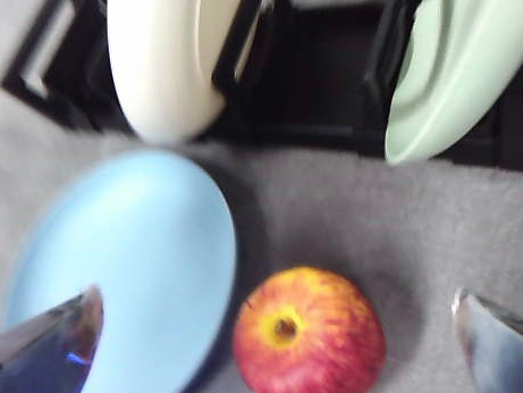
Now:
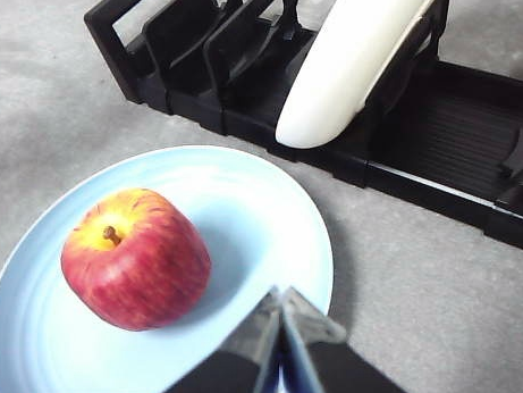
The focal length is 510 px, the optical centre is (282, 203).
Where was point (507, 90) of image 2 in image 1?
[359, 13]
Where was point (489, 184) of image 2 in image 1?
[358, 107]
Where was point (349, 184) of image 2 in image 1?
[250, 148]
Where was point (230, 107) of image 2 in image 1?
hidden
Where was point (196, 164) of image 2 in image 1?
[126, 174]
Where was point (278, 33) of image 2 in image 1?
hidden
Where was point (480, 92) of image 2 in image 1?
[340, 23]
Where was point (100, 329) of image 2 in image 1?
hidden
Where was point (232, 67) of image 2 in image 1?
hidden
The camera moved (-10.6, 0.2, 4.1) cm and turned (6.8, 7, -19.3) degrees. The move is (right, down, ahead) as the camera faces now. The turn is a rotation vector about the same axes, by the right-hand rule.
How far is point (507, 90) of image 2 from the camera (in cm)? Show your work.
Same point in image 1: (359, 13)
Lens distortion: small
Corrected for the turn = (359, 13) rotated by (-6.8, -7, 19.3) degrees = (341, 105)
Disparity in x = 341 - 507 = -166 px
Pixels from centre = 341 - 282 = 59 px
Depth = (focal length × move right - pixels from centre × move ahead) / disparity = (510 × (-10.6) - 59 × 4.1) / (-166) = (-5406 - 241.9) / (-166) = -5647.9 / (-166) = 34.0 cm
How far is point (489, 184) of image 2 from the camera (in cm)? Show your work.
Same point in image 1: (358, 107)
Lens distortion: small
Corrected for the turn = (358, 107) rotated by (-6.8, -7, 19.3) degrees = (312, 188)
Disparity in x = 312 - 489 = -177 px
Pixels from centre = 312 - 282 = 30 px
Depth = (focal length × move right - pixels from centre × move ahead) / disparity = (510 × (-10.6) - 30 × 4.1) / (-177) = (-5406 - 123) / (-177) = -5529 / (-177) = 31.2 cm
